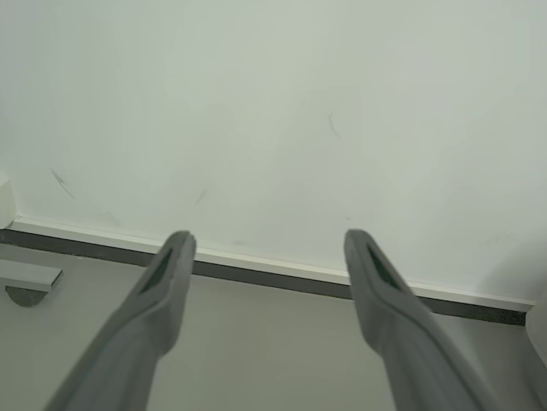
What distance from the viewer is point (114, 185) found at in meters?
0.669

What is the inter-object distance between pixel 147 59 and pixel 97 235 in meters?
0.362

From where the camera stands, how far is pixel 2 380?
1.687ft

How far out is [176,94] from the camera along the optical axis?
1.909 feet

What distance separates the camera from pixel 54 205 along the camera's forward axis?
27.38 inches

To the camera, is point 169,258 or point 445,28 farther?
point 445,28

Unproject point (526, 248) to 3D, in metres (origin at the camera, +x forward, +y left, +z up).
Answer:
(0.716, -0.490, -0.084)

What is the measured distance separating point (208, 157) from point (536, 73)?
521 mm

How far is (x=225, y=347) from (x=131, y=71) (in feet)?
1.581

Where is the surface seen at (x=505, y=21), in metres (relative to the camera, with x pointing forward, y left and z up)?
(0.518, -0.324, 0.257)

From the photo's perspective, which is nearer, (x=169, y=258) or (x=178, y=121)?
(x=169, y=258)

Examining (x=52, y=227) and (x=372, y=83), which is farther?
(x=52, y=227)

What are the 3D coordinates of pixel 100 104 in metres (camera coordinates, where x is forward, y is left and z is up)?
(0.592, 0.283, 0.165)

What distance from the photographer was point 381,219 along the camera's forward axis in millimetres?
692

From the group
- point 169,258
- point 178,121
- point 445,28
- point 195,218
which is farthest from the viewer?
point 195,218

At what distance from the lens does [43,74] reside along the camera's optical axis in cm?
56.9

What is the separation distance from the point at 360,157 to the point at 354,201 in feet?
0.282

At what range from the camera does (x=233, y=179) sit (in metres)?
0.656

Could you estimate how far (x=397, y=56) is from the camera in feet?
1.792

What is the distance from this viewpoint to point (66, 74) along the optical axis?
0.569 meters

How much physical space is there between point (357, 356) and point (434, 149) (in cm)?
38.8

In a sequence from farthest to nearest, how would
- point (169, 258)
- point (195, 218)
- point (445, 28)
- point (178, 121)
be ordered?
point (195, 218) > point (178, 121) > point (445, 28) > point (169, 258)

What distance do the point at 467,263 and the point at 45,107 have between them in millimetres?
827
